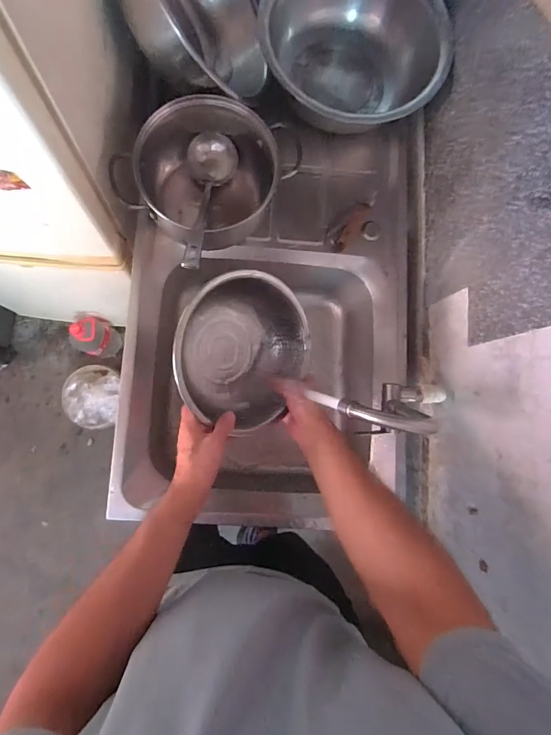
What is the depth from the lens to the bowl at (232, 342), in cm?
58.1
